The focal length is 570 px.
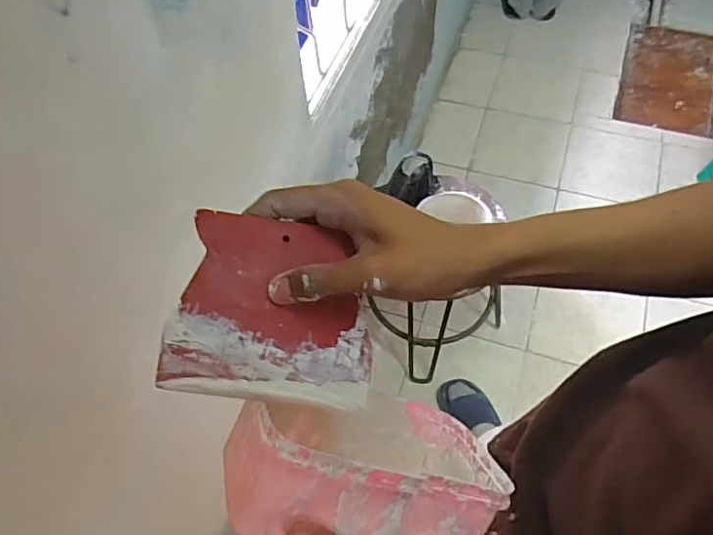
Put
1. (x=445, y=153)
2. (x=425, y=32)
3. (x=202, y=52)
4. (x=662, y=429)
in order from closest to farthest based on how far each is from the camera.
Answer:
(x=662, y=429), (x=202, y=52), (x=425, y=32), (x=445, y=153)

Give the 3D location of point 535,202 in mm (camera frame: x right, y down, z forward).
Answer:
(585, -214, 1891)

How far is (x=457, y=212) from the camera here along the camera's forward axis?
45.45 inches

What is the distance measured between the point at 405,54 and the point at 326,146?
1.848ft

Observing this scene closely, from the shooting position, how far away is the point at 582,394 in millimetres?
433

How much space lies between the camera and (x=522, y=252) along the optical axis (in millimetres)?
351

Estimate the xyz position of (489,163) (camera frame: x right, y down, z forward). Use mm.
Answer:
(446, -350, 1934)

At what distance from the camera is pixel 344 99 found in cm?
120.2

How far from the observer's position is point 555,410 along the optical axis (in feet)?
1.439

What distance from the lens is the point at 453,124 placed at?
6.598 ft

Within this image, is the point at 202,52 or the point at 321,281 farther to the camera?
the point at 202,52

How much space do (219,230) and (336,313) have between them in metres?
0.086

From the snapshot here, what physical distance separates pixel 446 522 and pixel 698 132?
6.915 ft

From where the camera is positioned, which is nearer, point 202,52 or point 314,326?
point 314,326

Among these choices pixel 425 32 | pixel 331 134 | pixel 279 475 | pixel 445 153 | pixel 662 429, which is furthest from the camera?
pixel 445 153

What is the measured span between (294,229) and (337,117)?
0.891 metres

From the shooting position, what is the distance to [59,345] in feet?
2.028

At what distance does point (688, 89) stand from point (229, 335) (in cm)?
231.5

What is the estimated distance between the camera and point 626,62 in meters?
2.216

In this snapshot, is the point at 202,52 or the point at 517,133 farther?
the point at 517,133

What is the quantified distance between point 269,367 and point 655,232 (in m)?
0.257

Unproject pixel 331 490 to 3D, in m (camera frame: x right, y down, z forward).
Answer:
(-0.014, 0.129, 0.333)

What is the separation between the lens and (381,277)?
31.5 cm
